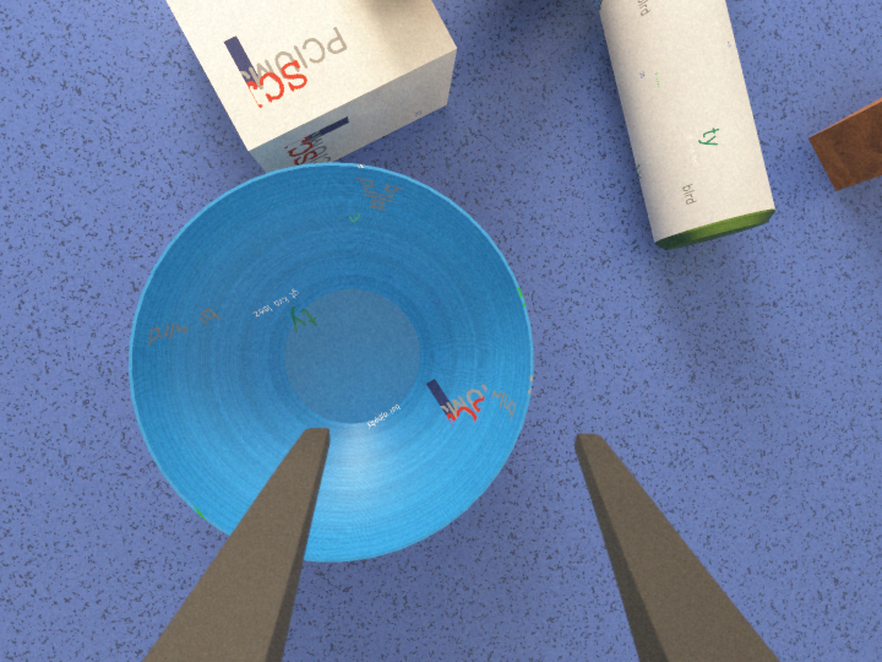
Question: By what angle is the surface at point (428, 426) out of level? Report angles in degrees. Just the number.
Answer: 45

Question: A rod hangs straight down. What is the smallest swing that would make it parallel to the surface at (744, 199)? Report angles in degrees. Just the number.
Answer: 87

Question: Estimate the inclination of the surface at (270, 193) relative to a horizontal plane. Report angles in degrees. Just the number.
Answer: 65

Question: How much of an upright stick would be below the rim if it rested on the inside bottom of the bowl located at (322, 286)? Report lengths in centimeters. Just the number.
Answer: 5.6

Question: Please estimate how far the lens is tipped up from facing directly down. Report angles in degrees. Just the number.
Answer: 5

